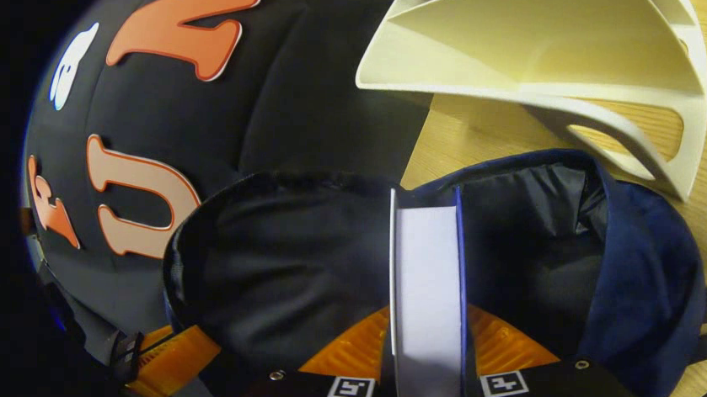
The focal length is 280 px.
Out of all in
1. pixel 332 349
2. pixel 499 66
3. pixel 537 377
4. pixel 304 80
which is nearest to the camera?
pixel 537 377

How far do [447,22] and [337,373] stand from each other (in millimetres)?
281

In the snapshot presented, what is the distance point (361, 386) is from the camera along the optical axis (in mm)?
66

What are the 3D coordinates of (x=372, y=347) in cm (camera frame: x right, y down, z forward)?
(0.4, 7.1, 9.8)

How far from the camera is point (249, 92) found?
36.5cm

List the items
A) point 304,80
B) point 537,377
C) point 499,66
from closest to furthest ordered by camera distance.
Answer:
point 537,377 < point 499,66 < point 304,80

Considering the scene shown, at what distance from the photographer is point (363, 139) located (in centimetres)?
45.1

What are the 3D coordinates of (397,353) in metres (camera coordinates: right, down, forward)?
(0.015, 0.077, 0.100)

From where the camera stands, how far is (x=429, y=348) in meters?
0.098

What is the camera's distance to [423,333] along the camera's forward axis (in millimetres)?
102

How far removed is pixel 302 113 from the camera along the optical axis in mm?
401

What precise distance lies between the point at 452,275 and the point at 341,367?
6.6 cm

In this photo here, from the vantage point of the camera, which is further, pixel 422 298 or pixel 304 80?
pixel 304 80

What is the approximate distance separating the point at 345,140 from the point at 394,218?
0.333m

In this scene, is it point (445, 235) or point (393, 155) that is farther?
point (393, 155)

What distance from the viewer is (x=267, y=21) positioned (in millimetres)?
313

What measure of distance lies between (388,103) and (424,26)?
0.812ft

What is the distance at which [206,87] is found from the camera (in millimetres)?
341

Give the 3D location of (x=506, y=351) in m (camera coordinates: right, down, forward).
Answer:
(0.055, 0.069, 0.077)

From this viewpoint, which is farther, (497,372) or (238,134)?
(238,134)

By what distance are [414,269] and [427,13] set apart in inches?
8.97

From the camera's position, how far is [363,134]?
44.8 centimetres

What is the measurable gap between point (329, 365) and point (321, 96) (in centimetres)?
41.0
